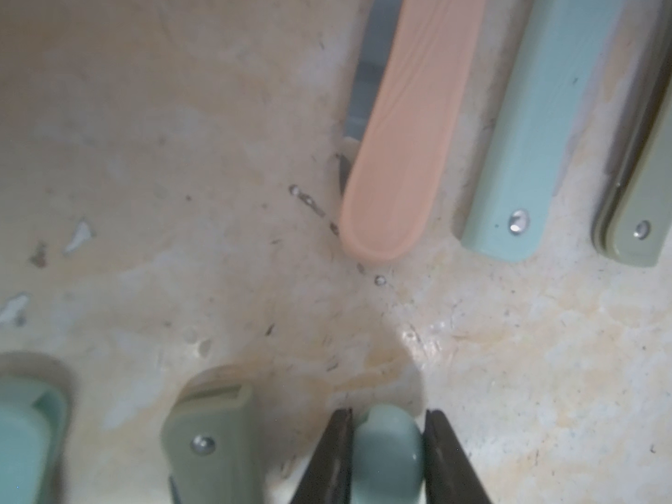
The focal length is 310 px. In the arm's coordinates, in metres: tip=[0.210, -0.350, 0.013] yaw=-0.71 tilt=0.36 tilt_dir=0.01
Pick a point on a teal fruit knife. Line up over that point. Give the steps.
Teal fruit knife: at (385, 457)
Going straight down, the gripper lands at: (375, 413)
Gap right in the image ≈ -0.002 m
Gap up in the image ≈ 0.002 m
Image right, in the arm's axes = (cos(yaw), sin(yaw)) = (cos(-0.71), sin(-0.71)) = (0.758, -0.652)
Image up, in the arm's axes = (-sin(yaw), cos(yaw)) = (0.652, 0.758)
Move = gap right × image right + gap up × image up = -0.002 × (0.758, -0.652) + 0.002 × (0.652, 0.758) = (0.000, 0.003) m
Goal = tip + move = (0.210, -0.350) + (0.000, 0.003) = (0.210, -0.347) m
Distance to move = √(0.000² + 0.003²) = 0.003 m
Lined up to begin with (within 0.02 m)? 0.003 < 0.02, so yes
